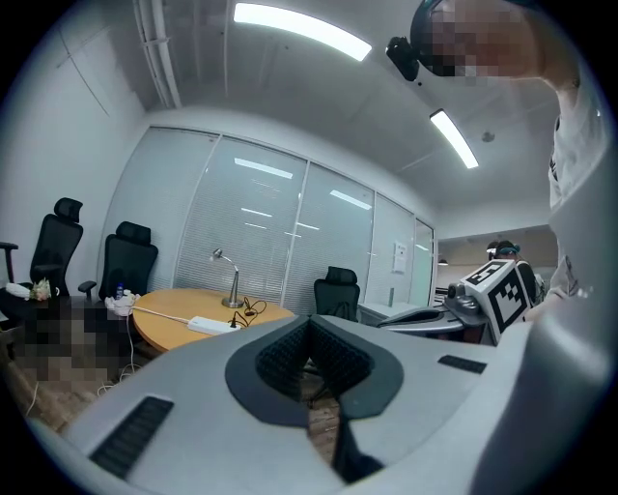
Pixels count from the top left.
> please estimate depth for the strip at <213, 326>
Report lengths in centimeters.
approximately 52 centimetres
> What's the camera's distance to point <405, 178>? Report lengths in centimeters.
approximately 240 centimetres
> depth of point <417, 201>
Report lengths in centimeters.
approximately 250 centimetres
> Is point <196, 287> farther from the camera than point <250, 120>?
no
